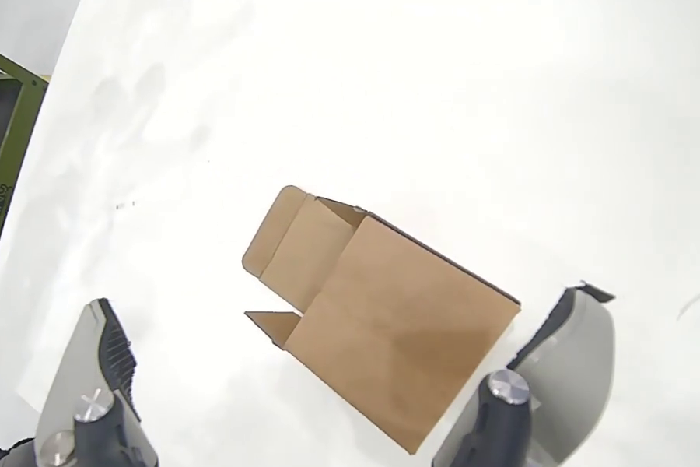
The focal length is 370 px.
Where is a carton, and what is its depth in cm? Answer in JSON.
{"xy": [396, 326], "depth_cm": 17.6}
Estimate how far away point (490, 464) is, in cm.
6.6
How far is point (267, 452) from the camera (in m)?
0.285
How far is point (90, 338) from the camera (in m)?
0.100
